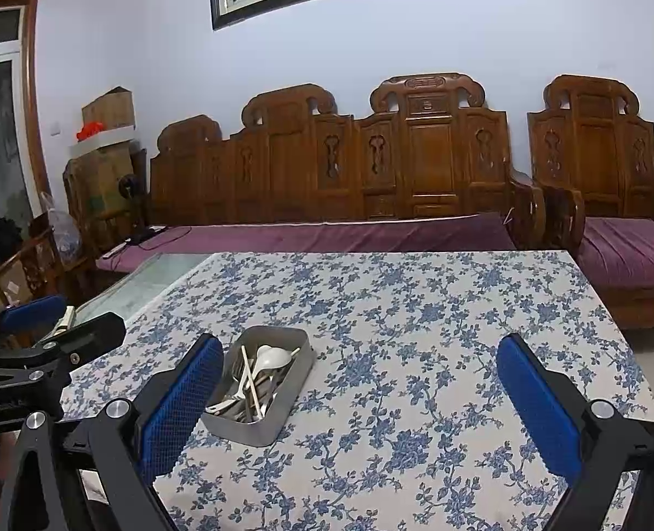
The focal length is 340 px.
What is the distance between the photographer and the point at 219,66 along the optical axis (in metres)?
1.621

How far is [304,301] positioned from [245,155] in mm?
1237

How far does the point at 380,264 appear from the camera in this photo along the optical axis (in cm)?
84.8

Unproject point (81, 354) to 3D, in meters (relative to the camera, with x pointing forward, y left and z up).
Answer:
(0.124, 0.116, -0.043)

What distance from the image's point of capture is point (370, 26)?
4.229ft

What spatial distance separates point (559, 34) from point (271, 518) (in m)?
1.854

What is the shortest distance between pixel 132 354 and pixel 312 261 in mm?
534

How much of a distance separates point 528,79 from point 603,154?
1.612 ft

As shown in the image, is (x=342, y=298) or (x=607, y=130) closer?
(x=342, y=298)

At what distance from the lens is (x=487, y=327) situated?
55.1cm

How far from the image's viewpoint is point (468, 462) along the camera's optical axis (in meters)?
0.330

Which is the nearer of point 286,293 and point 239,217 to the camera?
point 286,293

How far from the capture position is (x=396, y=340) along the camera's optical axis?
22.53 inches

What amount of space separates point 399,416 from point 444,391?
7.8 cm

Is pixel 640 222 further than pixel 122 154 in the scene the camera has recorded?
No

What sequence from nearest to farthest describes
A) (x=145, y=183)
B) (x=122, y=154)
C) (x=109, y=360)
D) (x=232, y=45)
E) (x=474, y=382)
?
(x=474, y=382) < (x=109, y=360) < (x=232, y=45) < (x=122, y=154) < (x=145, y=183)

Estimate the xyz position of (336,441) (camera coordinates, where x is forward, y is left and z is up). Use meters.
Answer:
(0.402, -0.008, -0.232)

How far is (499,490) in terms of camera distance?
0.927 feet

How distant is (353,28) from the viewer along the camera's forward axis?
1.319 meters

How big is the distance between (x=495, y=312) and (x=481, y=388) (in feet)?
0.658

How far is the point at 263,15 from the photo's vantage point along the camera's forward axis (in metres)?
1.418

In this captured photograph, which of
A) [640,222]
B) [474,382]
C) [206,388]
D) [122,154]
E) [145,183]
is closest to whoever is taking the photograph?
[206,388]

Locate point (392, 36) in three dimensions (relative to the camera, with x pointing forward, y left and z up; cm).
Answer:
(128.1, -28.0, 105.4)
